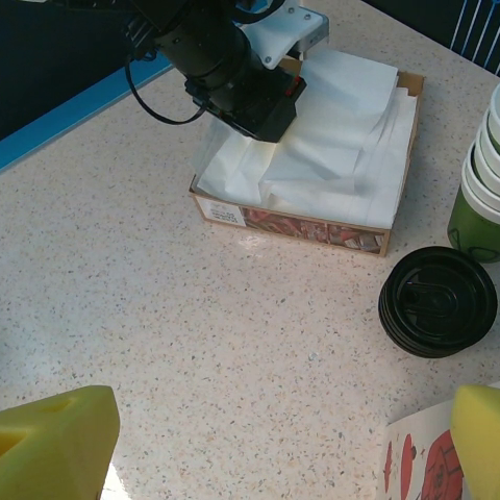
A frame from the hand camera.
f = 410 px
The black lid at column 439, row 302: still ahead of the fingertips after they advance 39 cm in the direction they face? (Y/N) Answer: N.
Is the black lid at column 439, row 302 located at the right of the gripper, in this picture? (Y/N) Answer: Y.
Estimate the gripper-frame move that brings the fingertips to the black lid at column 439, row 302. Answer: Right 13.8 cm / down 12.2 cm / forward 23.1 cm.
